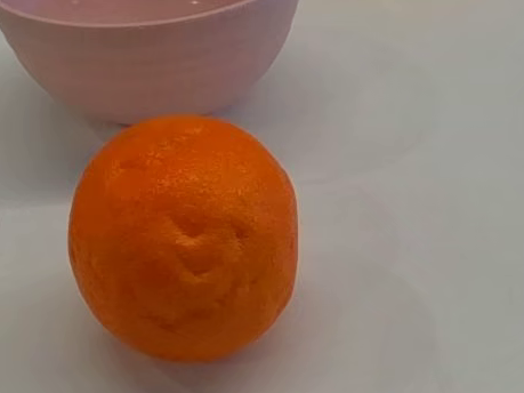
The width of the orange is 70 mm.
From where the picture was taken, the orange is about 208 mm away.
